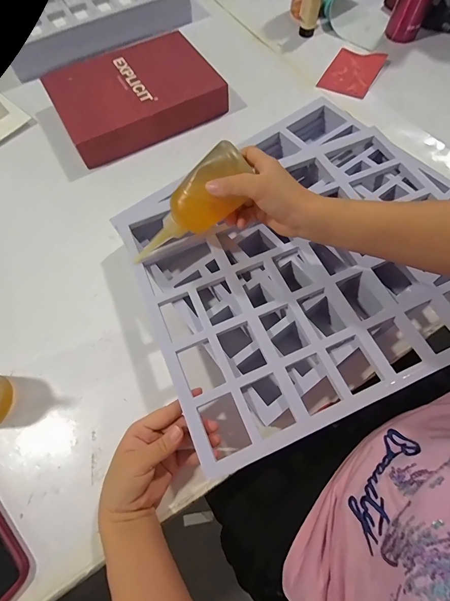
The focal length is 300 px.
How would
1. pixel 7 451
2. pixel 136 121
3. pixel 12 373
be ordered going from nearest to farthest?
pixel 7 451
pixel 12 373
pixel 136 121

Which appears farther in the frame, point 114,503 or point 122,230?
point 122,230

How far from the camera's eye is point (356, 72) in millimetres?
617

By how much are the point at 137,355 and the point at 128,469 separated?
5.74 inches

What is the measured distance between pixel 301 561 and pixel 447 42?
99.6cm

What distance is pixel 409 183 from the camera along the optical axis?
0.435 meters

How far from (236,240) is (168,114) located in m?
0.314

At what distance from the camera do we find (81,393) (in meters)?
0.391

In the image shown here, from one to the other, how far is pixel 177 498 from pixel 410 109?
75.9 centimetres

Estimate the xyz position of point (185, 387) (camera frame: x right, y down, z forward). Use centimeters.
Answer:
(-4.2, 9.3, 32.3)

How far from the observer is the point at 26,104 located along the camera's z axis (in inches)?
24.78

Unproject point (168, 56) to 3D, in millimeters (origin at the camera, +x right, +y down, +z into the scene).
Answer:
(-111, -481, 595)

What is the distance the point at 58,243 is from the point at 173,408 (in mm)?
376

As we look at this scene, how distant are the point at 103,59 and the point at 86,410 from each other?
65.3 cm

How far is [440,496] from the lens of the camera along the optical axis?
0.750 ft

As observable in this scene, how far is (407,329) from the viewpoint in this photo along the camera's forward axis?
341mm

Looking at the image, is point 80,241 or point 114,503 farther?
point 80,241

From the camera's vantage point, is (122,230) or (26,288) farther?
(26,288)

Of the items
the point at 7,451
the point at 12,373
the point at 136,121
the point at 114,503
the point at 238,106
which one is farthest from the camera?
the point at 238,106

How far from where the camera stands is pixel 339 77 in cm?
61.4

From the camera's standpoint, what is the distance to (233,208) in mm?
340

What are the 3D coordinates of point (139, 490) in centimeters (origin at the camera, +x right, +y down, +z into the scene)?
(-8.6, 19.2, 30.4)

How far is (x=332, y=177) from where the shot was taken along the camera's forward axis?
17.08 inches
